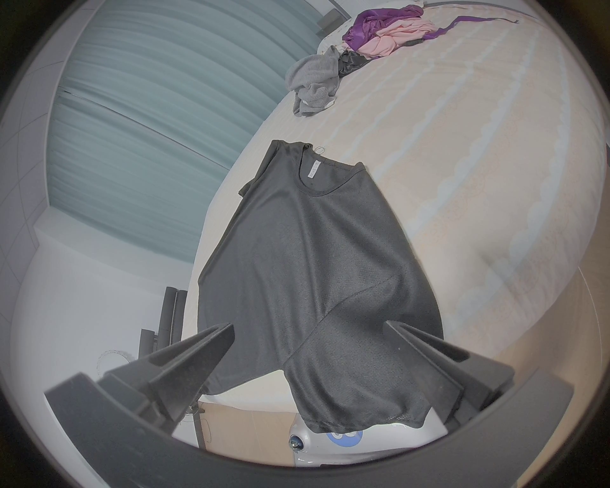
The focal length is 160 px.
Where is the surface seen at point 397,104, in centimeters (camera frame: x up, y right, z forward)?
(20.8, 13.9, 17.9)

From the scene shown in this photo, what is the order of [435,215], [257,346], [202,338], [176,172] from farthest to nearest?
[176,172]
[257,346]
[435,215]
[202,338]

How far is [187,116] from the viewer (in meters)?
0.998

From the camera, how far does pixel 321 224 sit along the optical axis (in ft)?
0.681

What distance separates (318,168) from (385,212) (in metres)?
0.153

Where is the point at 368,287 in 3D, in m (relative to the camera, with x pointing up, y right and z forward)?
(-0.038, 0.056, 0.136)

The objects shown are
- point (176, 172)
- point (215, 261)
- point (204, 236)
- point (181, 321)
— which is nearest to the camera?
point (215, 261)

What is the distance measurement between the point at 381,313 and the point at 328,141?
0.290 meters

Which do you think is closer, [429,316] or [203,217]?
[429,316]

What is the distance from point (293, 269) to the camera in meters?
0.217

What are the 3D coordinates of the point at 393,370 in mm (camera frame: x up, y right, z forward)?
(-93, 65, 93)

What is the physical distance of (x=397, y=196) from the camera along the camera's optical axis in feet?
0.485

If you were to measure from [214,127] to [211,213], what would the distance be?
83.6 cm

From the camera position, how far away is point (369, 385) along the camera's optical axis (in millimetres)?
102

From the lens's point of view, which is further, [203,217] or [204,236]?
[203,217]

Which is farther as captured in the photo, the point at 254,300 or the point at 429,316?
the point at 254,300

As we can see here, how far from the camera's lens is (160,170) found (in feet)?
4.076

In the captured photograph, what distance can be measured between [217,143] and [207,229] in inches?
36.79

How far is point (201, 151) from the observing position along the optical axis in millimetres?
1271

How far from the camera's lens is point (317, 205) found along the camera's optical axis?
0.742ft

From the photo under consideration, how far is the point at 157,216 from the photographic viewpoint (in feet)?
5.218

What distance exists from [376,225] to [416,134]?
0.413ft

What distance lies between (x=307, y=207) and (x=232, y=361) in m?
0.309
